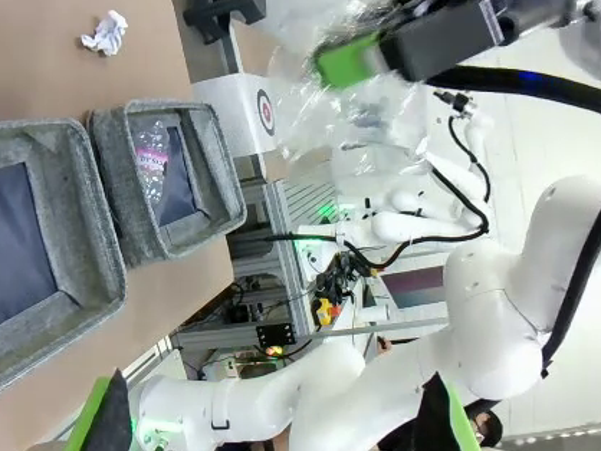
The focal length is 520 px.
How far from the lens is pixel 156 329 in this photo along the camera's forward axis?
0.744 meters

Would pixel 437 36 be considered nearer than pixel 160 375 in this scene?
Yes

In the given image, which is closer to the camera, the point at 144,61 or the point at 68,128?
the point at 68,128

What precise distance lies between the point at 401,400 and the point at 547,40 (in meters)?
2.313

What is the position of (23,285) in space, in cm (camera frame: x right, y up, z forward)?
(-29.7, -6.2, 50.6)

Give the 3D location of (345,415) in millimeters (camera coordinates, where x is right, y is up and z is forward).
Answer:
(70, -276, 728)

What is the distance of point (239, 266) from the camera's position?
6.532 ft

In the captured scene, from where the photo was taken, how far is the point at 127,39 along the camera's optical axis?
0.778 meters

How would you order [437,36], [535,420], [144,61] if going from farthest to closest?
1. [535,420]
2. [144,61]
3. [437,36]

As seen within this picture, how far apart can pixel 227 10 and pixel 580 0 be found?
1.581 m

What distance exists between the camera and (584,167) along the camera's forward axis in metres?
2.487

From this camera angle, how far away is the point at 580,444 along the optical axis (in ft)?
9.193

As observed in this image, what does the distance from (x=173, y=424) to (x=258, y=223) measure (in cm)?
110.5

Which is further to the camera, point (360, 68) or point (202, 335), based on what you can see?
point (202, 335)

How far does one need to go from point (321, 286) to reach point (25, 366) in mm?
1613

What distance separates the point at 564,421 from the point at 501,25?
324.2 cm

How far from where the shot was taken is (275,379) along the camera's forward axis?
853mm

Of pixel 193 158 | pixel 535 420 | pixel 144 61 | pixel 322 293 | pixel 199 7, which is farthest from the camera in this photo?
pixel 535 420

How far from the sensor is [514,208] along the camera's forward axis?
8.621ft

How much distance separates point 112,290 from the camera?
0.565m

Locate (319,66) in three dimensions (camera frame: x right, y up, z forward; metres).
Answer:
(0.012, 0.089, 0.286)

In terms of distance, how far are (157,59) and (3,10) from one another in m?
0.363

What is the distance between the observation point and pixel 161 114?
821 millimetres
